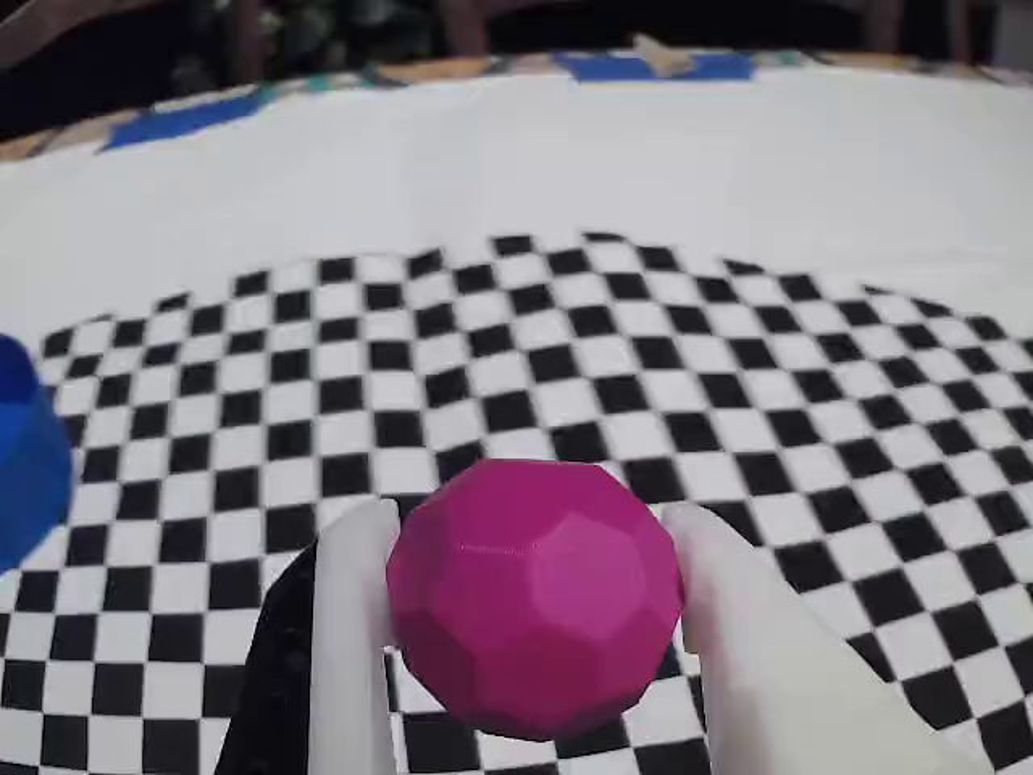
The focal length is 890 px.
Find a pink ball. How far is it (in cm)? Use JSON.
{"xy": [536, 590], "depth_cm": 9.4}
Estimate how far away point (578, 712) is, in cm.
9.7
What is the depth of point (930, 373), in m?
0.34
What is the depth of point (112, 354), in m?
0.33
